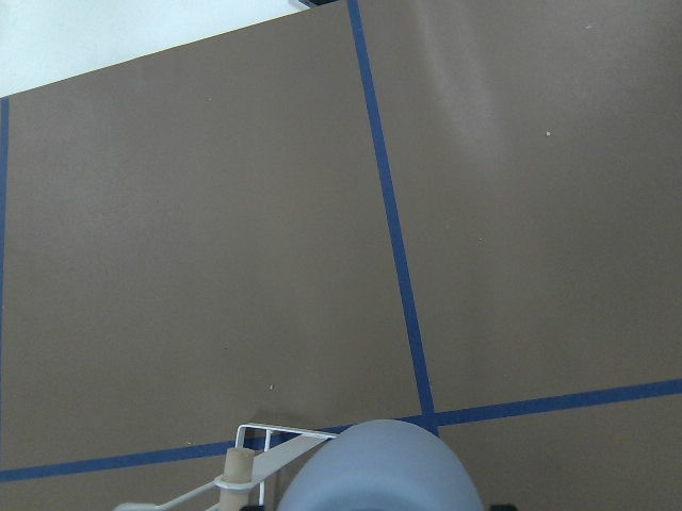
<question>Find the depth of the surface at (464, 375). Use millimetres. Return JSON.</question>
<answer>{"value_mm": 389}</answer>
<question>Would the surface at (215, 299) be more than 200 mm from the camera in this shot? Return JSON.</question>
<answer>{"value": true}</answer>
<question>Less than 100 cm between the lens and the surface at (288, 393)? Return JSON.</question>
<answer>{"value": true}</answer>
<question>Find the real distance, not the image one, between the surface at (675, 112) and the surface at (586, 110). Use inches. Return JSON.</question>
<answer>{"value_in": 2.6}</answer>
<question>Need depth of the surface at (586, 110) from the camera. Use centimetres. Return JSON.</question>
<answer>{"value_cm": 41.2}</answer>
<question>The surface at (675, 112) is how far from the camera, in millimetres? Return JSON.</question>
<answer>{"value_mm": 397}</answer>
